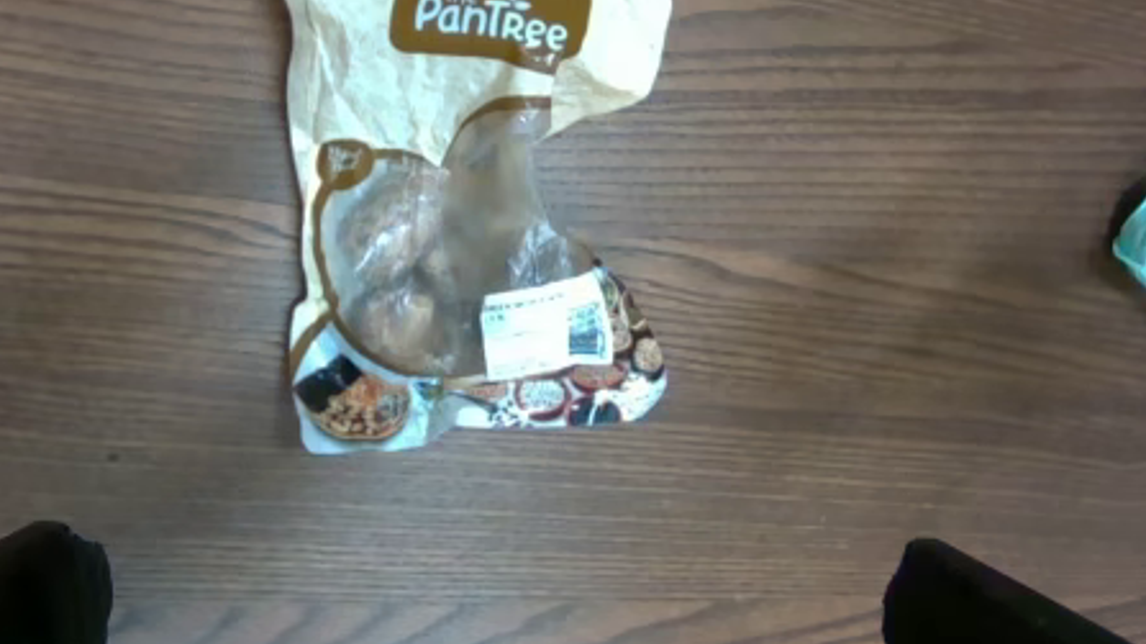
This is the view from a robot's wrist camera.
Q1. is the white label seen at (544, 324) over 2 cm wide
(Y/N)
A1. Y

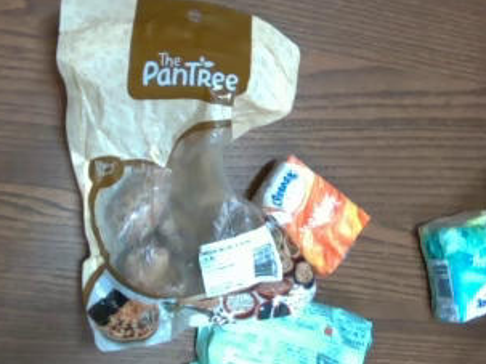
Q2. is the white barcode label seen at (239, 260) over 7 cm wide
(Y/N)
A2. N

